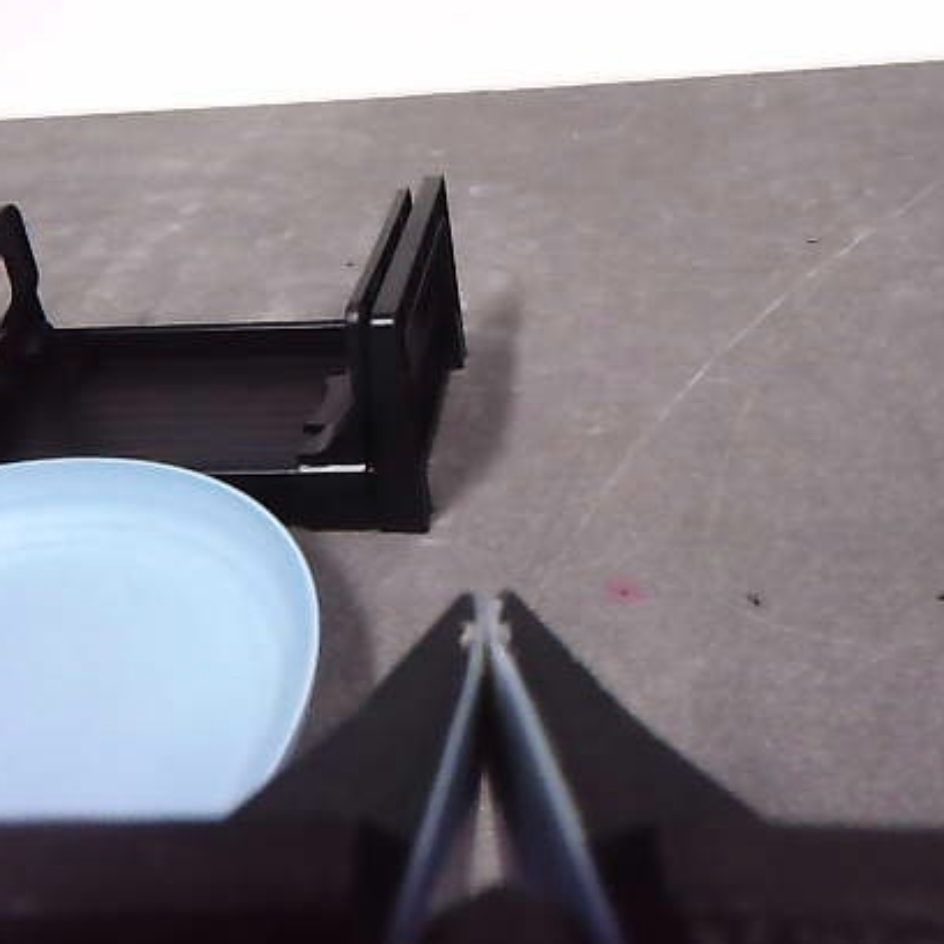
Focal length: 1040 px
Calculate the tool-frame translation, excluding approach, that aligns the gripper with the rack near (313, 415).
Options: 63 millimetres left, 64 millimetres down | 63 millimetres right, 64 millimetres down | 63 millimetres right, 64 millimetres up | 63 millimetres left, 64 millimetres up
63 millimetres left, 64 millimetres down
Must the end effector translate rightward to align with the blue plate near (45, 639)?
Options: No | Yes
No
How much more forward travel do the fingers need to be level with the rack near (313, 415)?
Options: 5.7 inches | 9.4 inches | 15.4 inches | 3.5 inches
9.4 inches
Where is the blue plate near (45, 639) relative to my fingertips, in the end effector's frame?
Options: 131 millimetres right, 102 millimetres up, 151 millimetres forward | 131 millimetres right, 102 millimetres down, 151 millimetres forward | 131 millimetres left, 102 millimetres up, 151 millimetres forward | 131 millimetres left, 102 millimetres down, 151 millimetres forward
131 millimetres left, 102 millimetres down, 151 millimetres forward
